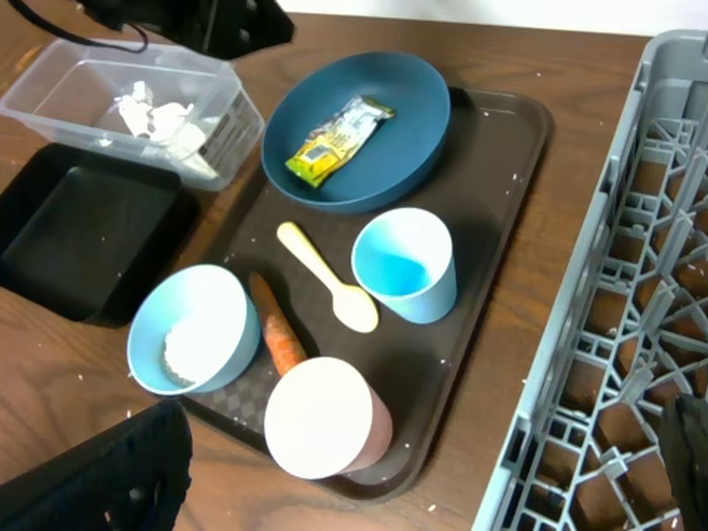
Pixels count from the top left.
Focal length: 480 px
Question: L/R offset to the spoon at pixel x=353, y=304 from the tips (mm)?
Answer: left: 59mm

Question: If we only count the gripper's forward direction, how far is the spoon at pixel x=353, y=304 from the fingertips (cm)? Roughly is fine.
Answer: around 31cm

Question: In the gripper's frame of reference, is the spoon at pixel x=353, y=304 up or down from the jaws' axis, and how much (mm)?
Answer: down: 143mm

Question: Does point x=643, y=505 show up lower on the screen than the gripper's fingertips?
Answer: yes

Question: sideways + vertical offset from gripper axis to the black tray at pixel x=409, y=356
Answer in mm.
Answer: left: 7mm, then down: 169mm

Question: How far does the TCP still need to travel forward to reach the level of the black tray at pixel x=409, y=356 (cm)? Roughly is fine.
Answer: around 26cm

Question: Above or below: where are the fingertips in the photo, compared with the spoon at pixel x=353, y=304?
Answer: below

